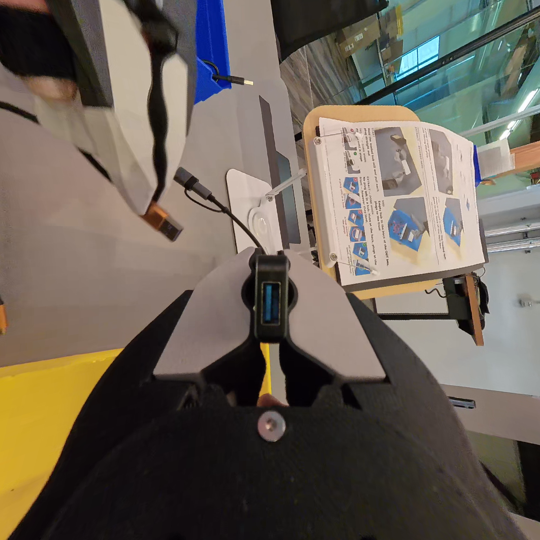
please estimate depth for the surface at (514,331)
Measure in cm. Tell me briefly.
About 340 cm.
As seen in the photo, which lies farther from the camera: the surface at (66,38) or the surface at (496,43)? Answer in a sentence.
My answer is the surface at (496,43).
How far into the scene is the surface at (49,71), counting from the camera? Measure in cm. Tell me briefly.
Roughly 10 cm from the viewpoint.
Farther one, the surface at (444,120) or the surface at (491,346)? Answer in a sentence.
My answer is the surface at (444,120).
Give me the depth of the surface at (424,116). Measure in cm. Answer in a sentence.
The camera is 446 cm from the surface at (424,116).
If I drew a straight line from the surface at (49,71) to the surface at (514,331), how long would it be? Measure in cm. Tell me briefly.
~510 cm
